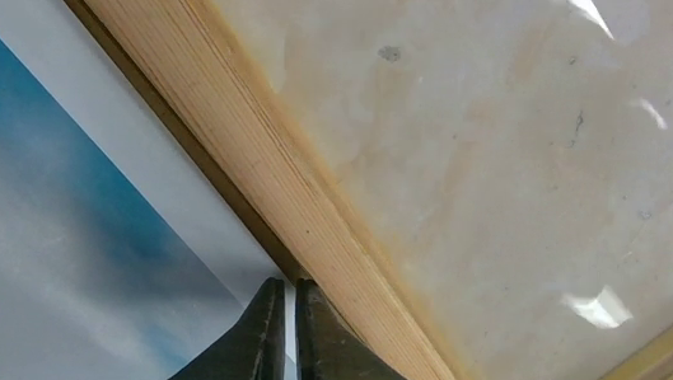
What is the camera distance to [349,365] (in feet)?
0.283

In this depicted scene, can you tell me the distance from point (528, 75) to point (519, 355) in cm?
10.5

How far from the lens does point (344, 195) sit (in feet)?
0.500

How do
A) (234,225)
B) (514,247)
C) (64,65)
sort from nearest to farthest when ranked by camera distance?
1. (64,65)
2. (234,225)
3. (514,247)

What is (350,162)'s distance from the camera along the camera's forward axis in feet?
0.491

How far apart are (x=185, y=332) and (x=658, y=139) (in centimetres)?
16.2

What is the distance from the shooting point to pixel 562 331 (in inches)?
8.25

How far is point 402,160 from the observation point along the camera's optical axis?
0.510 ft

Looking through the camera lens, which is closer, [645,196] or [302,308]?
[302,308]

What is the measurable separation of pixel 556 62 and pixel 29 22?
0.441 feet

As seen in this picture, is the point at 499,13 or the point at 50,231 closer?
the point at 50,231

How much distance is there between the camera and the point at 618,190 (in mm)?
191

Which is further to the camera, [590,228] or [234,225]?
[590,228]

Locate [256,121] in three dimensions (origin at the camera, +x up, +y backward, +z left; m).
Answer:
(0.016, -0.129, 0.019)

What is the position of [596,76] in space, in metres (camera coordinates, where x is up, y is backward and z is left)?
(0.033, -0.169, -0.075)

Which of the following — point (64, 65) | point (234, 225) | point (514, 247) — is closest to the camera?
point (64, 65)

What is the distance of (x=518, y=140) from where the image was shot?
0.548ft

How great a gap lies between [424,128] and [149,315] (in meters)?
0.089

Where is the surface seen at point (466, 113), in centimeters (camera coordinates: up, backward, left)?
(2.1, -15.7, -3.5)

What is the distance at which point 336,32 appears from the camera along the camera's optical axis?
135 mm

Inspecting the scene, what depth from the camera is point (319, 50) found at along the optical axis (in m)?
0.135

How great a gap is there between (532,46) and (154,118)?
0.103m

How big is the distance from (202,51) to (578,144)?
11.9 cm
